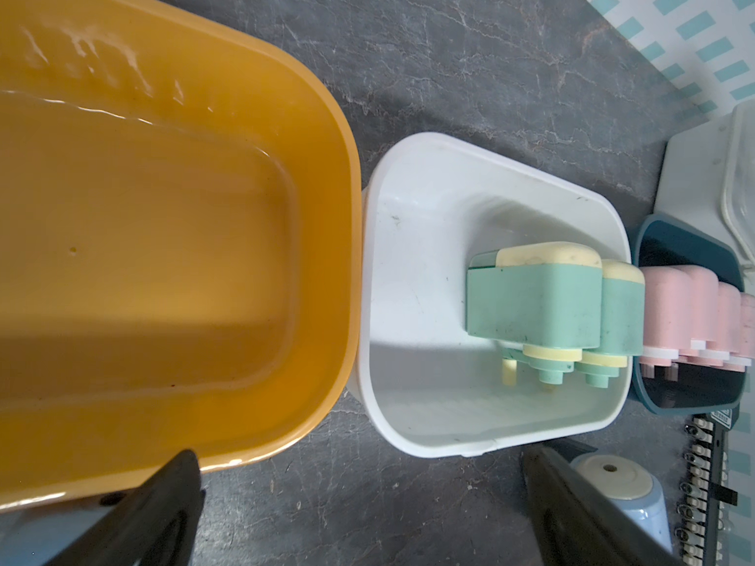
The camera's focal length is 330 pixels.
How far am I from the dark blue bin at (667, 242), measured at the fingertips?
Close to 41.8 centimeters.
Estimate the camera's range to the white bin at (455, 201).
Maybe 25.1 centimeters.
Going by the picture from the wrist, should the gripper shift up or shift down to point at the orange-yellow bin at (124, 182)?
Up, toward the orange-yellow bin at (124, 182).
what sideways move puts the gripper in line with the white bin at (455, 201)?
I'd say 7.3 centimeters right.
In the direction the fingers point, how far is the orange-yellow bin at (124, 182) ahead of the jaws?
10.8 centimeters ahead.
